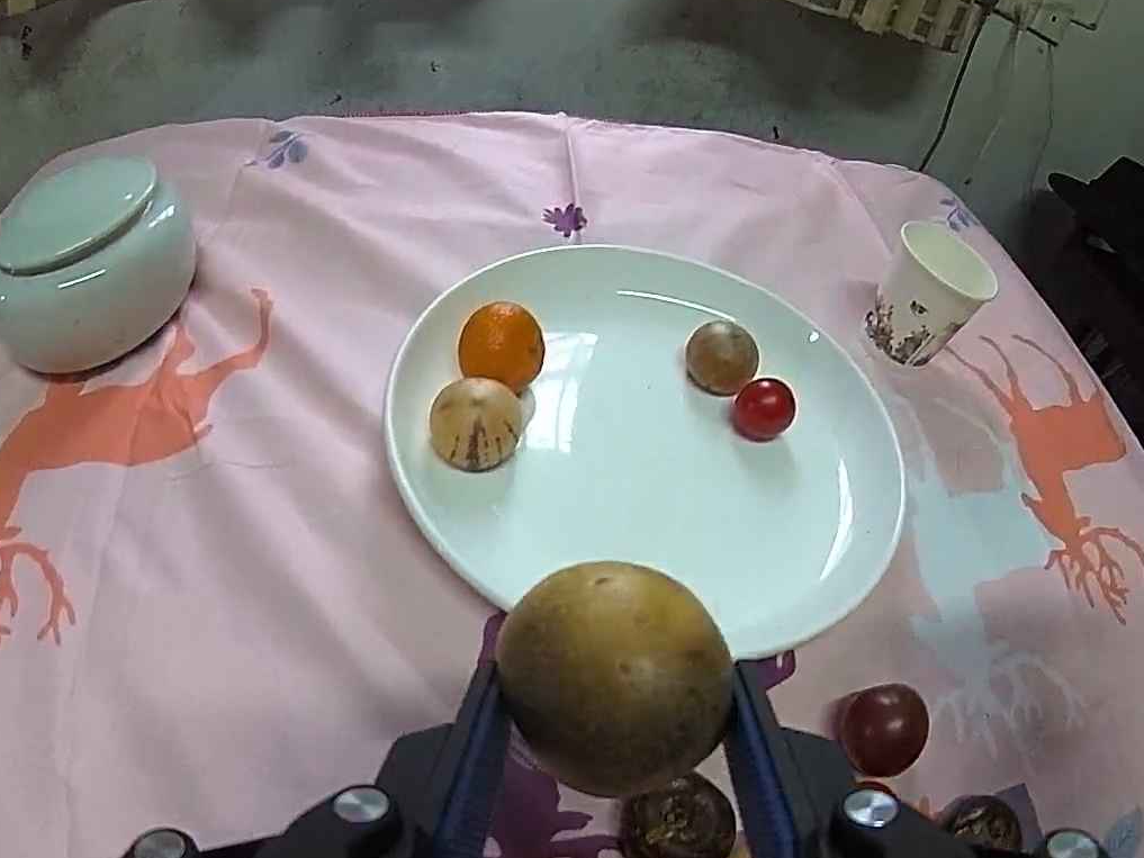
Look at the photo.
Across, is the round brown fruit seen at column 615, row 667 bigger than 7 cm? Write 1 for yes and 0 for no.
0
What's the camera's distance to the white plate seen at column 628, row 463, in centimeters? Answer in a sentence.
The white plate seen at column 628, row 463 has a depth from the camera of 33.8 cm.
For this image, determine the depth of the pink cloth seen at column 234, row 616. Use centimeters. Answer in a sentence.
In this image, the depth of the pink cloth seen at column 234, row 616 is roughly 25.5 cm.
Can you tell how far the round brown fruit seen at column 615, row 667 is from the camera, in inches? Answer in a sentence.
The round brown fruit seen at column 615, row 667 has a depth from the camera of 4.1 in.
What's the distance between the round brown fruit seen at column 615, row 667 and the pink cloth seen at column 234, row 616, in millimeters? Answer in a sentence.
The pink cloth seen at column 234, row 616 lies at a distance from the round brown fruit seen at column 615, row 667 of about 220 mm.
